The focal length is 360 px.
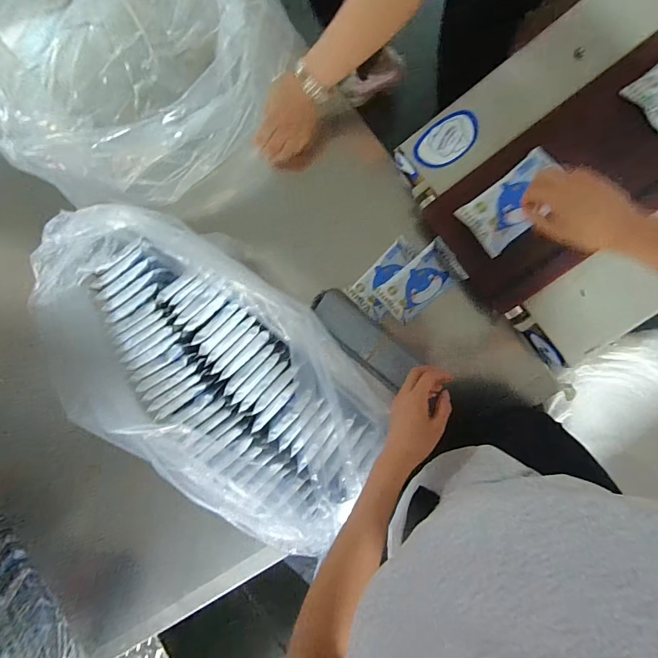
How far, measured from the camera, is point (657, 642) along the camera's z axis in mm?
163

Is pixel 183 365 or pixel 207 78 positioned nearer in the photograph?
pixel 207 78

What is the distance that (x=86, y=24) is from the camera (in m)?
0.703

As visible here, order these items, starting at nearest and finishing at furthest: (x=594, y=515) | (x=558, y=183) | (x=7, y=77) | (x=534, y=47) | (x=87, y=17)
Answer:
(x=594, y=515)
(x=558, y=183)
(x=534, y=47)
(x=7, y=77)
(x=87, y=17)

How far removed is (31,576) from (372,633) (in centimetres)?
128.0

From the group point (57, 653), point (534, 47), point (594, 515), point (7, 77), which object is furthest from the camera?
point (57, 653)

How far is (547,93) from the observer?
50.8 centimetres

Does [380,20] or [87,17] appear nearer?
[380,20]

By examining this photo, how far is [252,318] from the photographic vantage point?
23.80 inches

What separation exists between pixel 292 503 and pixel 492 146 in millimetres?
655

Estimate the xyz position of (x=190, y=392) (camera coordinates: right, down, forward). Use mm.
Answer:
(-243, 110, 644)

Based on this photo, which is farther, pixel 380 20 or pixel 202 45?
pixel 202 45

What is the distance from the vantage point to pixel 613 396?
29.44 inches

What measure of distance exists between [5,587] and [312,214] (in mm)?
1265

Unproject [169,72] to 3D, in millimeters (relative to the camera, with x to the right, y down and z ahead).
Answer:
(-305, -490, 666)

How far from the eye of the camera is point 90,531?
3.980 feet

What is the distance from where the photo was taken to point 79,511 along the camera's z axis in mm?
1189

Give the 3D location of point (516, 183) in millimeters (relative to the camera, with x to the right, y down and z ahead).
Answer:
(265, -206, 498)

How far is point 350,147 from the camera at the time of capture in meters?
0.655

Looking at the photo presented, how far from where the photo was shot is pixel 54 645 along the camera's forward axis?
108.0cm

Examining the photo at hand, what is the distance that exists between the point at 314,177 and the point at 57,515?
124.6 centimetres

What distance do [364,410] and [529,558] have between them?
1.205 ft

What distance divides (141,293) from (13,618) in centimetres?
104.0
